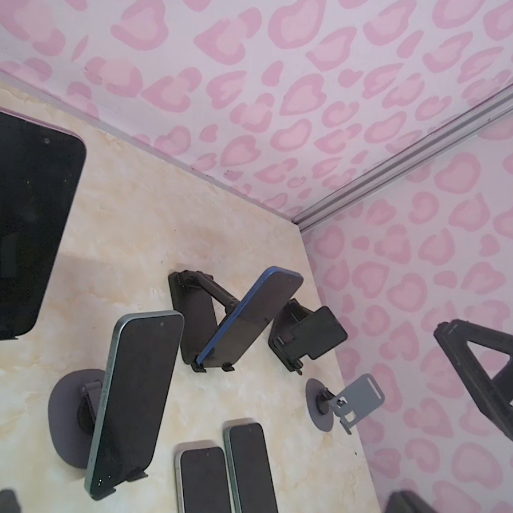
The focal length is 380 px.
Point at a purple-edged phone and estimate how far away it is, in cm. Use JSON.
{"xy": [19, 158], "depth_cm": 22.1}
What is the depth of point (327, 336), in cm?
60.0
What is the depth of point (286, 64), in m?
0.528
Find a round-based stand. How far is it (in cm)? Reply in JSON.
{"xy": [69, 413], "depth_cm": 34.5}
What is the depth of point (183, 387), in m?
0.455
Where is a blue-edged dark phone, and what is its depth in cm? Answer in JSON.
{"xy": [279, 282], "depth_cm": 41.4}
